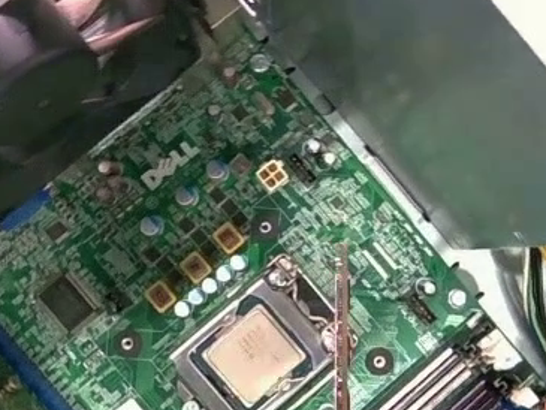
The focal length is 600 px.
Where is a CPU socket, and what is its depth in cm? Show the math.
Pixel: (256, 355)
Endpoints: (201, 405), (321, 296)
Apparent size = √((321 - 201)² + (405 - 296)²) = 162 px
Physical size ≈ 6.6 cm
Distance = focal length × physical size / apparent size = 600 × 6.6 / 162 = 24.4 cm
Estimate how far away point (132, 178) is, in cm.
25.0
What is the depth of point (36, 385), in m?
0.233
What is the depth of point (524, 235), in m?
0.189
